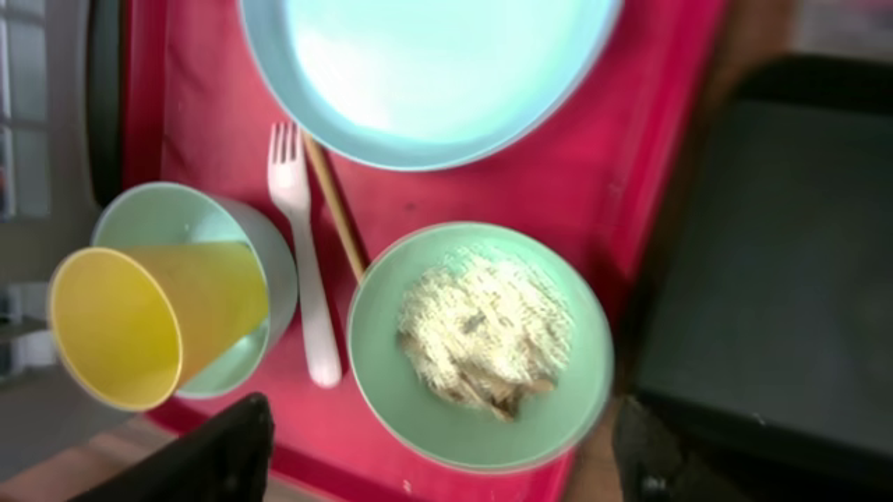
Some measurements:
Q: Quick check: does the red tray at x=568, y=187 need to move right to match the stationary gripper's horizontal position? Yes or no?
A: no
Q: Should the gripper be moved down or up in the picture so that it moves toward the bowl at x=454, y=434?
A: down
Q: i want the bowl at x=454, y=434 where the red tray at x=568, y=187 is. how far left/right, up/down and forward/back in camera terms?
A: right 0.057 m / up 0.124 m / back 0.003 m
